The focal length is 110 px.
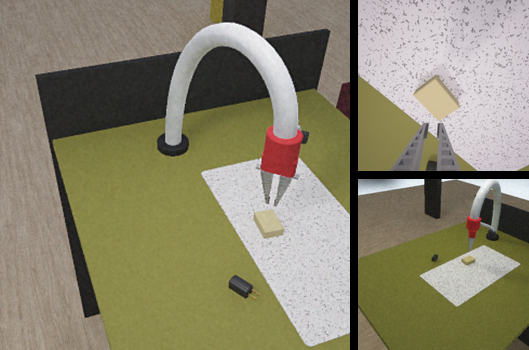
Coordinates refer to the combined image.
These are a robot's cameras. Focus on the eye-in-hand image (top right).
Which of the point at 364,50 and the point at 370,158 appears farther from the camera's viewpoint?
the point at 370,158

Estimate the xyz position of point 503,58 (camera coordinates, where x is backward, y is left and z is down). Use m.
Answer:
(-0.182, -0.099, -0.045)

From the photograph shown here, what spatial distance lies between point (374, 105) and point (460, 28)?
209mm

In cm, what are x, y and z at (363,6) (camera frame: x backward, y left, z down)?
(-15.7, 11.2, -11.1)

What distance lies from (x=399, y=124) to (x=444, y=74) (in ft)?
0.48

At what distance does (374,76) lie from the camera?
7.70 inches

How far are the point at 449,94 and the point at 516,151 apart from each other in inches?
9.04

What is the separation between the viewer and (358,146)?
0.26 m

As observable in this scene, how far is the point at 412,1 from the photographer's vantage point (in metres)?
0.15

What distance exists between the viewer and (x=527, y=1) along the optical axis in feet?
0.50

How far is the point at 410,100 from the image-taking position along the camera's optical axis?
8.38 inches

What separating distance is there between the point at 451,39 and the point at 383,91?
5.95 inches

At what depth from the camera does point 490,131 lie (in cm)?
24.0

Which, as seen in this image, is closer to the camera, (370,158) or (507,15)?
(507,15)

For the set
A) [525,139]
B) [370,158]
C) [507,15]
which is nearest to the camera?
[507,15]

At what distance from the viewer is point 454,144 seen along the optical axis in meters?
0.26

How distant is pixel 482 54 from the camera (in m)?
0.18
